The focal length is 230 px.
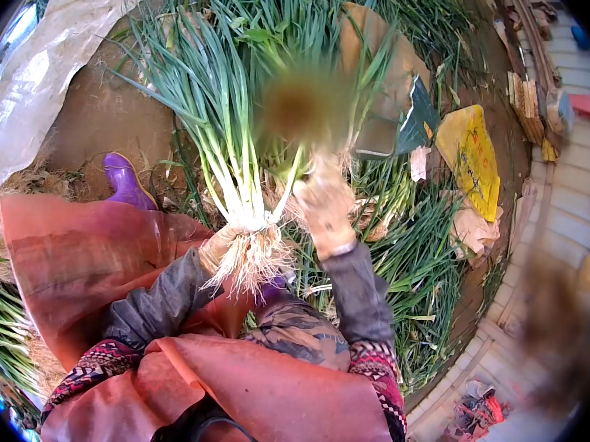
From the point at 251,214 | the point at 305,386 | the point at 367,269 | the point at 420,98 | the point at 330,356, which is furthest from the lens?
the point at 420,98

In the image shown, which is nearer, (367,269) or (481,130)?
(367,269)

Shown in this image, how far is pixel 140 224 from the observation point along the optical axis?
0.440m

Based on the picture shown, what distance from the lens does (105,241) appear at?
0.984 feet

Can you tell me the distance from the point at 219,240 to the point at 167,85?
0.476 meters

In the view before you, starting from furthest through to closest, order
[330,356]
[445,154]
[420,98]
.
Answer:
1. [445,154]
2. [420,98]
3. [330,356]

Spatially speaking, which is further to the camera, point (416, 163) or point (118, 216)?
point (416, 163)

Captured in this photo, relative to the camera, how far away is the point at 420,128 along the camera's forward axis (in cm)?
50.7

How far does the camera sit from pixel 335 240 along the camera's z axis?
1.098 feet

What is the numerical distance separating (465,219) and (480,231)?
0.356ft

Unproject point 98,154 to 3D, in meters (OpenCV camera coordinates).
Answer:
(-0.617, -0.206, 0.486)

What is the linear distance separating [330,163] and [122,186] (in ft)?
1.669

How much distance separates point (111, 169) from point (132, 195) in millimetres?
141

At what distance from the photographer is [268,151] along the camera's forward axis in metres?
0.504

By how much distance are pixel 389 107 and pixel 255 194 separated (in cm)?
42.1

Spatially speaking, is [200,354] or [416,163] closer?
[200,354]

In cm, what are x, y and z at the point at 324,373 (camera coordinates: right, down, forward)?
(3.2, 16.1, 19.7)

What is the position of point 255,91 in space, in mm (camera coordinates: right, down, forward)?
(-93, -309, 470)

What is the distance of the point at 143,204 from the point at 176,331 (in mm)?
349

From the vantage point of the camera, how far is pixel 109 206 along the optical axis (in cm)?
35.6

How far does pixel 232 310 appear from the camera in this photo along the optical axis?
44.2 centimetres

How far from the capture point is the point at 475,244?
32.13 inches

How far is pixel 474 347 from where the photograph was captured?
4.855ft
